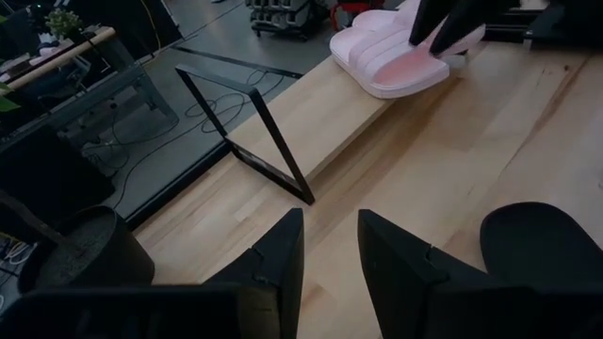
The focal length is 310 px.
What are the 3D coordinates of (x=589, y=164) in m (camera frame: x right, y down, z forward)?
(0.309, -0.008, 0.326)

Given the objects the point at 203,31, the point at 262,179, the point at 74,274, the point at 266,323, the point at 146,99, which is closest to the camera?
the point at 266,323

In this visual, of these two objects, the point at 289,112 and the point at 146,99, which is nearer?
the point at 289,112

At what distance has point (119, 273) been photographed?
1.162ft

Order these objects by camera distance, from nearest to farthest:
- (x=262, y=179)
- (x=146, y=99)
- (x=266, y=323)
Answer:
(x=266, y=323), (x=262, y=179), (x=146, y=99)

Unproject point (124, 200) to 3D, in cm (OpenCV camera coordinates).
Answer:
(-126.6, 20.0, 214.7)

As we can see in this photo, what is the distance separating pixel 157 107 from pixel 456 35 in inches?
116.12

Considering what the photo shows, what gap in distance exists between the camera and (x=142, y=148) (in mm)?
2595

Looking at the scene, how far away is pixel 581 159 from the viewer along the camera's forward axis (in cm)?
33.3

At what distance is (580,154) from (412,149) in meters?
0.181

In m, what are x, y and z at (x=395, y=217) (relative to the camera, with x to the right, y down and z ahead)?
(0.108, 0.054, 0.358)

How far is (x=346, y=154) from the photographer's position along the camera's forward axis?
0.461 m

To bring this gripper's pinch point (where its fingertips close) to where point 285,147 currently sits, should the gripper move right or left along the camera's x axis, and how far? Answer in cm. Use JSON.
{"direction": "left", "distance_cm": 3.0}

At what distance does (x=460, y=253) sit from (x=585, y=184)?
0.152 m

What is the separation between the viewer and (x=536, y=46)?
1.613ft

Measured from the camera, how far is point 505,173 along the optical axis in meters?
0.351

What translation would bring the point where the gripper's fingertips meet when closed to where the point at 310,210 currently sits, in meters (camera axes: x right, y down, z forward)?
(-0.001, 0.032, 0.298)

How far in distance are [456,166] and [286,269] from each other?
14.66 inches

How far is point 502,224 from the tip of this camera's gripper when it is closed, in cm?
24.3

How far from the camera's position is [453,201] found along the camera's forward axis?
34.8 cm

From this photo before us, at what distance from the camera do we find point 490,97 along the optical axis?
44.6cm

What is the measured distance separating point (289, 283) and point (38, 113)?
11.620ft

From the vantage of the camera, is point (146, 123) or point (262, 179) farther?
point (146, 123)

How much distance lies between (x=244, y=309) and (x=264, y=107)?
0.905ft

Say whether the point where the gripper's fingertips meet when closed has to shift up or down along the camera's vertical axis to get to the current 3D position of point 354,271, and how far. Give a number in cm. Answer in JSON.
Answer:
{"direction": "down", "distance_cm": 8.9}

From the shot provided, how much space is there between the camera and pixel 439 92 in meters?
0.491

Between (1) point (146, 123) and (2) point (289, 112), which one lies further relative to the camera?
(1) point (146, 123)
